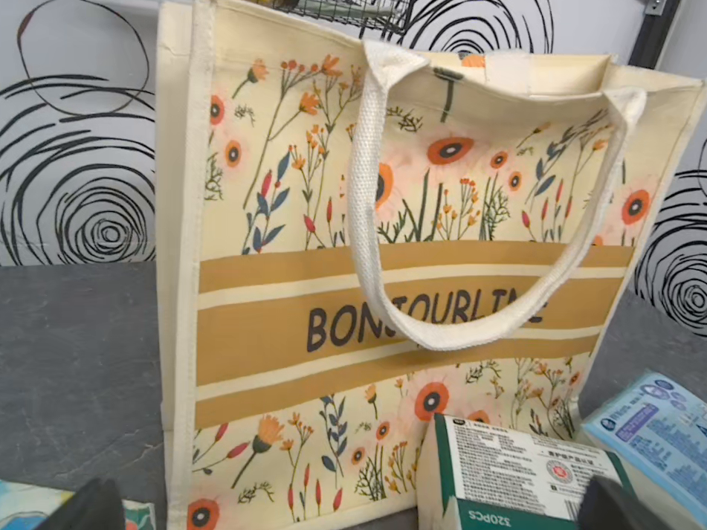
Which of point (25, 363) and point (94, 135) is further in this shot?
point (94, 135)

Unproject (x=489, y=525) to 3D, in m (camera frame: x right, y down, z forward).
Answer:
(0.072, 0.127, 0.277)

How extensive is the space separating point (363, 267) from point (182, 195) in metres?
0.10

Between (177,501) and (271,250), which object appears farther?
(177,501)

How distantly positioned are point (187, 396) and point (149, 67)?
39.8 centimetres

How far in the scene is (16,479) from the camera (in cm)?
34.7

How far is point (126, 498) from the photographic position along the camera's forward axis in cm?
35.1

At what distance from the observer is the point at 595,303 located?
1.373ft

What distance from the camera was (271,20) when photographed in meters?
0.23

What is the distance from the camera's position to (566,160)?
1.165ft

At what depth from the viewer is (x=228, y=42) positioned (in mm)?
228

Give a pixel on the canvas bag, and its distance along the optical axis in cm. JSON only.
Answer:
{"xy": [416, 286], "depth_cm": 35.4}

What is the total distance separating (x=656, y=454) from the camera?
38.6 cm

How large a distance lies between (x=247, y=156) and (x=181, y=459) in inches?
6.59

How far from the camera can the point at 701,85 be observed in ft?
1.12

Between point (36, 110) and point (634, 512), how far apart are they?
61.1 centimetres

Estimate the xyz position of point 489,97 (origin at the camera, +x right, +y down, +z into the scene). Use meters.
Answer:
(0.075, -0.087, 0.268)
